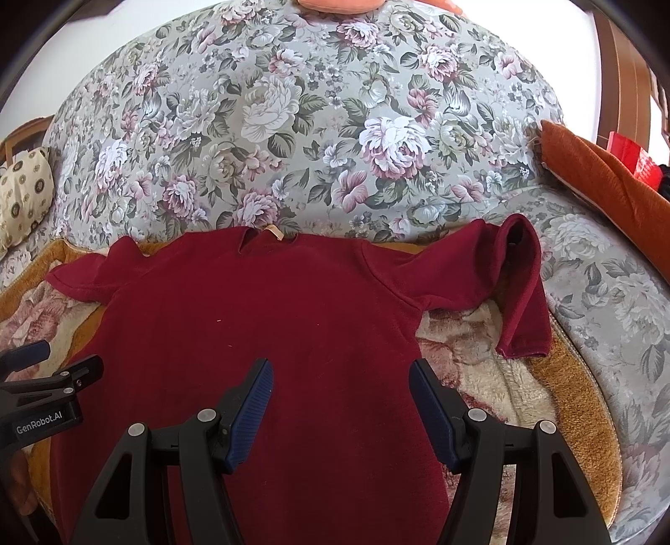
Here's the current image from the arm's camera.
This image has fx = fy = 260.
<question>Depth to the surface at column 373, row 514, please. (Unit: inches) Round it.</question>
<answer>Approx. 4 in.</answer>
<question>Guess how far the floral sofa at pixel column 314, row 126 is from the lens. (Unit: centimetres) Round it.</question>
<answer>Approx. 36 cm.</answer>
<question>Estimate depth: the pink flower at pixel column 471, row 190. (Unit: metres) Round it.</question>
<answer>Approx. 0.37 m.</answer>
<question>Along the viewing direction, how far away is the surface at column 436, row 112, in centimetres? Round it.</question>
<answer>Approx. 35 cm.</answer>
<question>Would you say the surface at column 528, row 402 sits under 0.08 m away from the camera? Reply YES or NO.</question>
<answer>NO.</answer>
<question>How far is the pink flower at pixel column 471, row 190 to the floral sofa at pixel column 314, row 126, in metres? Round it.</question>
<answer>Approx. 0.29 m.</answer>
